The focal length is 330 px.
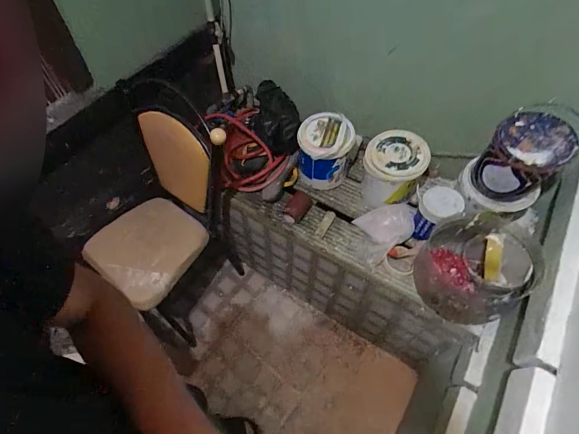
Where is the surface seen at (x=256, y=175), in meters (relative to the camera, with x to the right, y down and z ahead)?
(-0.116, -0.142, 1.112)

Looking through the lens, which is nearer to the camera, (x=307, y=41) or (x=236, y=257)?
(x=307, y=41)

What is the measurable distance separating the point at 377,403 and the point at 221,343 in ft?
2.101

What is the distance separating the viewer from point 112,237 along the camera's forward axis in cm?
106.5

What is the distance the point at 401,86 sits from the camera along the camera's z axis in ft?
3.990

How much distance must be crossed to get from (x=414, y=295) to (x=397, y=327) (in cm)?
27.4

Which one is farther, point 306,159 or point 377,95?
point 377,95

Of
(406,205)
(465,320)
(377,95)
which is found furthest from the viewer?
(377,95)

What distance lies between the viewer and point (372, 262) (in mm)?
984

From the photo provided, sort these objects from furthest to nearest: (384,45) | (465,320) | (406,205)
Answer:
(406,205)
(384,45)
(465,320)

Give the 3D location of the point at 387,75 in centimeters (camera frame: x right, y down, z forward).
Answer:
(33.1, -48.8, 115.5)

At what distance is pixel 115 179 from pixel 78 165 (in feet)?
0.399

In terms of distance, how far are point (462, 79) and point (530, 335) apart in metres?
0.926

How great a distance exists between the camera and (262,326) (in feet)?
4.585

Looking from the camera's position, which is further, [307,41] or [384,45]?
[384,45]

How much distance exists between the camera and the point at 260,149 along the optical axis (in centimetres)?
117.0

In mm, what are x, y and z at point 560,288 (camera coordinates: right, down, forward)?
(532, 142, 702)

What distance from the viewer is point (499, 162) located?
0.795 meters

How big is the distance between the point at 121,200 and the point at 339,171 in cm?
77.5

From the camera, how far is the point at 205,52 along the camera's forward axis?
1060mm

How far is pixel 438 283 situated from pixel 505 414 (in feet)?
0.901

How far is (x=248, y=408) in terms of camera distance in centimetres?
122.4

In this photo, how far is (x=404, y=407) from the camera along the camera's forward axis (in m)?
1.222
